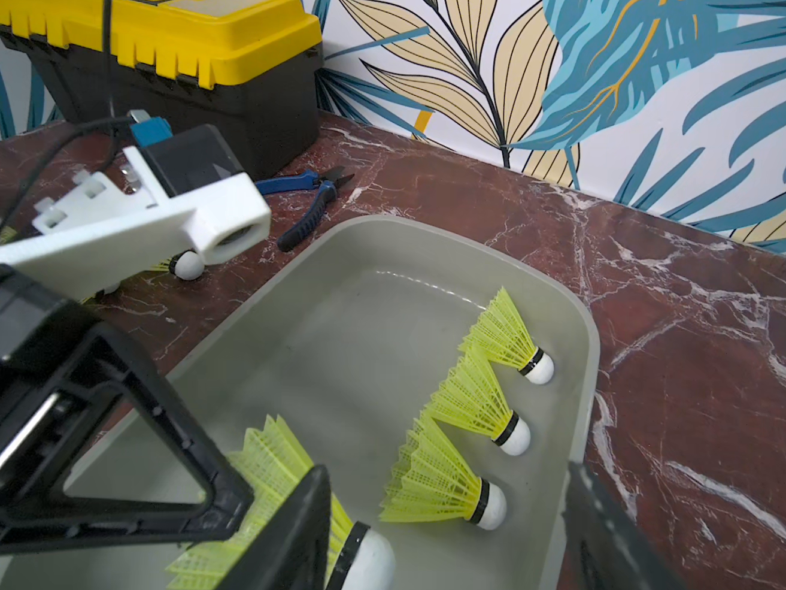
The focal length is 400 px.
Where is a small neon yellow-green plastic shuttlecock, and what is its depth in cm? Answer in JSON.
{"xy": [470, 402], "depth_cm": 29.1}
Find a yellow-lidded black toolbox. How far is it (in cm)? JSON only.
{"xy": [214, 41], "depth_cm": 40.3}
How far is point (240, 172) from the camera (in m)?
0.17
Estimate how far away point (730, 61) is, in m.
0.46
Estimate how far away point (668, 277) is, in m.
0.47
